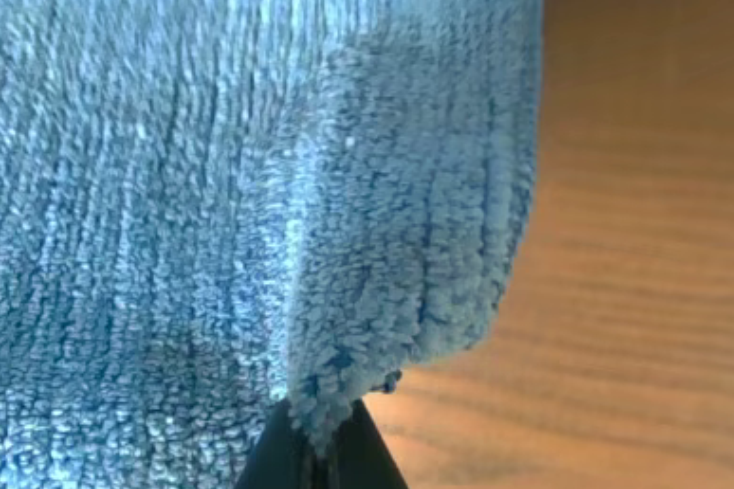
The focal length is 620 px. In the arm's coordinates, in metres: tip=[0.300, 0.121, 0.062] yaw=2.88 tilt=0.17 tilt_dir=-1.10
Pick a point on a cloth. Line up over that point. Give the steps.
Cloth: at (124, 112)
Going straight down, the gripper lands at: (343, 264)
Gap right in the picture ≈ -0.056 m
Gap up in the picture ≈ 0.041 m
Picture right, in the arm's axes = (cos(yaw), sin(yaw)) = (cos(2.88), sin(2.88)) = (-0.966, 0.259)
Picture up, in the arm's axes = (-sin(yaw), cos(yaw)) = (-0.259, -0.966)
Move = gap right × picture right + gap up × picture up = -0.056 × (-0.966, 0.259) + 0.041 × (-0.259, -0.966) = (0.043, -0.054) m
New position = tip + move = (0.300, 0.121) + (0.043, -0.054) = (0.343, 0.067) m
Distance to move = √(0.043² + (-0.054)²) = 0.069 m
Lined up before the move (within 0.02 m)? 0.069 ≥ 0.02, so no
